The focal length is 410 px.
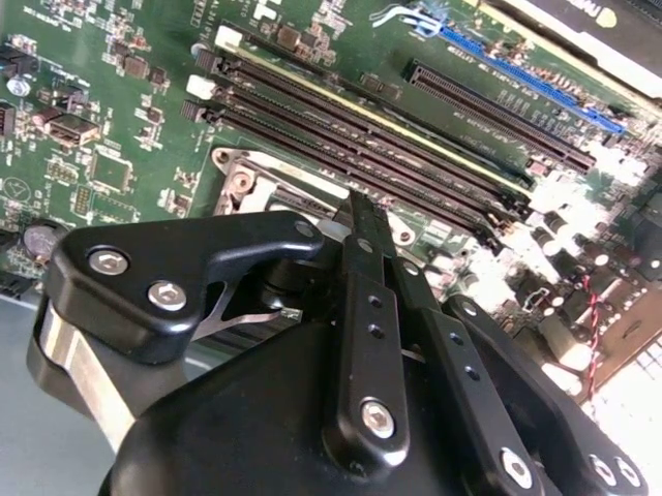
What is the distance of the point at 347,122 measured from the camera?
0.562 ft

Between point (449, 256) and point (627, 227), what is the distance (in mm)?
89

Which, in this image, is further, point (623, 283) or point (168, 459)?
point (623, 283)

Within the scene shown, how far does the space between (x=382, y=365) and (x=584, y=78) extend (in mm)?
92

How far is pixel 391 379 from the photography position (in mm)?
72

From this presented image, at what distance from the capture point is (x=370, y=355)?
0.07 meters

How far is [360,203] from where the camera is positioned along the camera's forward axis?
15.2 centimetres

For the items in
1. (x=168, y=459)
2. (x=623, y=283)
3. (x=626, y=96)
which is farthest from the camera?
(x=623, y=283)

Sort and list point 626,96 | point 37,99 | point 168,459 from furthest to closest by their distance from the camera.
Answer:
point 37,99 > point 626,96 > point 168,459

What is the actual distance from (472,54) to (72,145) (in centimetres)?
16.7

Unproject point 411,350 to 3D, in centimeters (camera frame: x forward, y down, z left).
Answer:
(9.7, 2.5, -1.9)

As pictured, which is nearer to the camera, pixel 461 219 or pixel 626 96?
pixel 626 96

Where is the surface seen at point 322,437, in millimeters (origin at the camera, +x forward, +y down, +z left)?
(64, 30, 1)

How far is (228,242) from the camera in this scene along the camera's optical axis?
0.303 feet

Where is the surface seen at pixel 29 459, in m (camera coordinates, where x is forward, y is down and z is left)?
(0.164, 0.086, 0.121)

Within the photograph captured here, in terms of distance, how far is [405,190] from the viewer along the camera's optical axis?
18.7 centimetres

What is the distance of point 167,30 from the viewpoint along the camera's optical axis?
16.0cm

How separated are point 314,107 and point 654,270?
179 millimetres

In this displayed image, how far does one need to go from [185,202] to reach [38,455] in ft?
0.40

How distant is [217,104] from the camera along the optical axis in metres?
0.17

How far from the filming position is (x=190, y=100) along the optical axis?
156 millimetres

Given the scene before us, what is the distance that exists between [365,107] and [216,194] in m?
0.09
